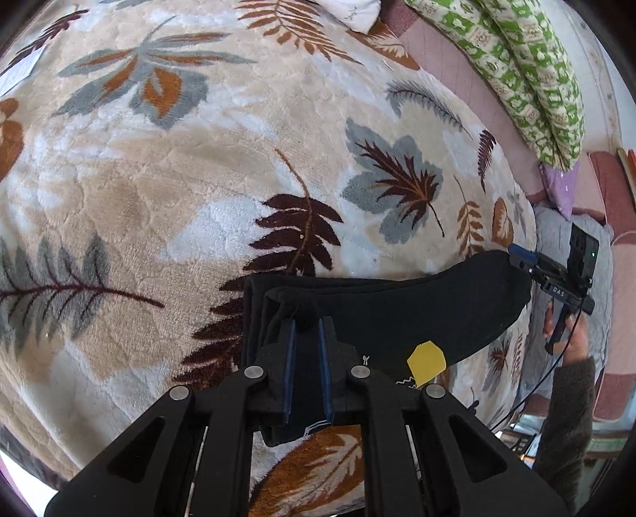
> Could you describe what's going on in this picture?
A pair of black gripper jaws reaches toward a folded black garment lying on a leaf-patterned bed cover. On the right, a person's hand holds a black device with a cable, and there are green and white patterned pillows or cushions near the top corner.
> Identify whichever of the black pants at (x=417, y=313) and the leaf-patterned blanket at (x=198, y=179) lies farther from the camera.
black pants
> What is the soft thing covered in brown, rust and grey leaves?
It is a quilted-looking blanket or bed cover with a leaf print.
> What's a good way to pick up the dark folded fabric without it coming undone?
Grip all the layers together.
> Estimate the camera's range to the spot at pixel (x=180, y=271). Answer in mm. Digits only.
122
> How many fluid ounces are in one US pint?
16 fluid ounces
